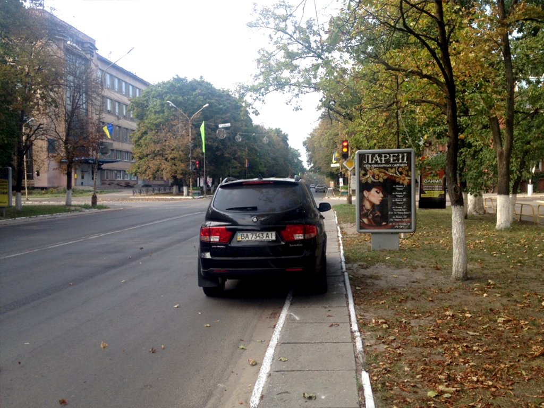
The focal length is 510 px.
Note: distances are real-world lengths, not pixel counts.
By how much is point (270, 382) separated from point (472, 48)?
383 inches

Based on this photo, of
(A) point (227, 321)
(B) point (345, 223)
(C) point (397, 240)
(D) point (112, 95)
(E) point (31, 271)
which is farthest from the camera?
(D) point (112, 95)

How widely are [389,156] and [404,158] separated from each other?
12.9 inches

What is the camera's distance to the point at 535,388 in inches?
164

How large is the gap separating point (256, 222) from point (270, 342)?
2014 millimetres

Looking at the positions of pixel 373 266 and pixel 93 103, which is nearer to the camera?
pixel 373 266

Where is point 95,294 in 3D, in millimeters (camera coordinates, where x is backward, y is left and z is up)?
(-8117, 2782, -1431)

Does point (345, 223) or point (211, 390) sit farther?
point (345, 223)

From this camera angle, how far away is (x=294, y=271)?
7043 mm

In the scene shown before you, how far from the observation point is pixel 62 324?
21.2ft

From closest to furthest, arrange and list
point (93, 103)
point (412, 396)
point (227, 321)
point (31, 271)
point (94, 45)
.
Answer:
point (412, 396) < point (227, 321) < point (31, 271) < point (93, 103) < point (94, 45)

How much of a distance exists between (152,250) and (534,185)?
58.4 m

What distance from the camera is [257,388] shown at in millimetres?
4305

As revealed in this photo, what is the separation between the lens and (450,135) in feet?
26.6

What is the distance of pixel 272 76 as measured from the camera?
2133cm

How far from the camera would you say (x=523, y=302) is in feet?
22.8

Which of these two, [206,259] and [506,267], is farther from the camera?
[506,267]

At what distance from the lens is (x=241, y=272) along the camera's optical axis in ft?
23.3

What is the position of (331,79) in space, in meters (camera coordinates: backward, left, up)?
(-14.66, -1.71, 3.55)

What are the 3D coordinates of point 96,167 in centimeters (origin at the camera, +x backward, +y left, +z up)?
(-3266, 1116, 235)

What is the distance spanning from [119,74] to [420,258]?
249 ft

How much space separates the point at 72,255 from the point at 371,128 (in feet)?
32.2

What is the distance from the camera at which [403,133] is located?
61.2 feet
